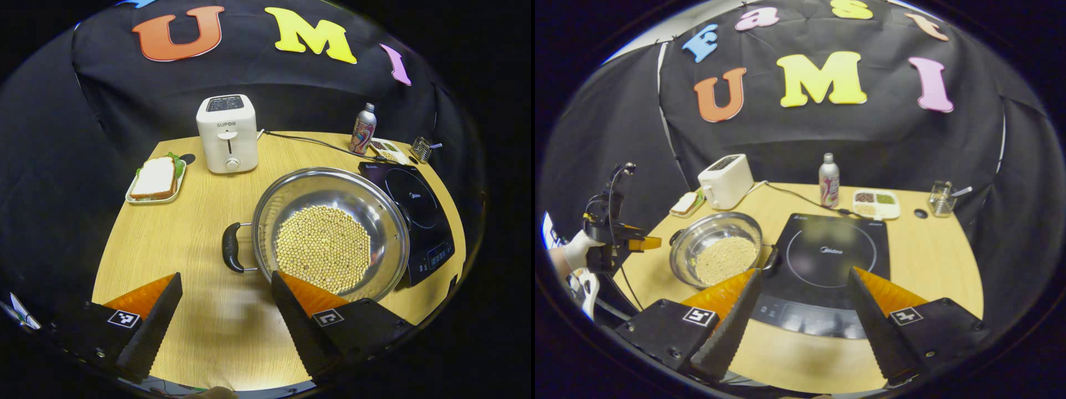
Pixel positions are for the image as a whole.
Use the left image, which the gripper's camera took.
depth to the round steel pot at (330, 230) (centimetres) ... 29
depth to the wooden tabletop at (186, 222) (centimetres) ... 31
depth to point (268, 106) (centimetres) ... 54
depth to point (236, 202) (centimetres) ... 34
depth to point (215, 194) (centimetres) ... 36
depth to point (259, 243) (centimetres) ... 21
